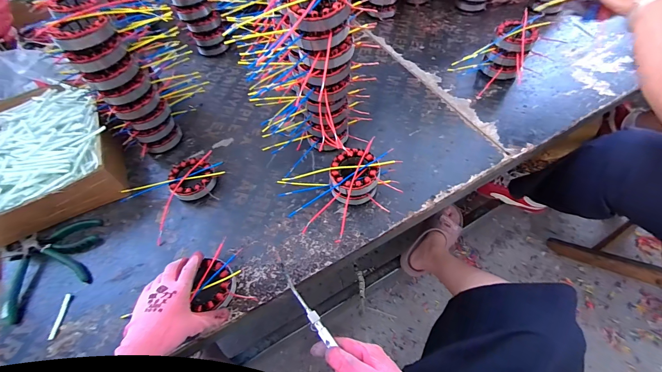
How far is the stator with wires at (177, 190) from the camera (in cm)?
59.1
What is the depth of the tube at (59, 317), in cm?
48.4
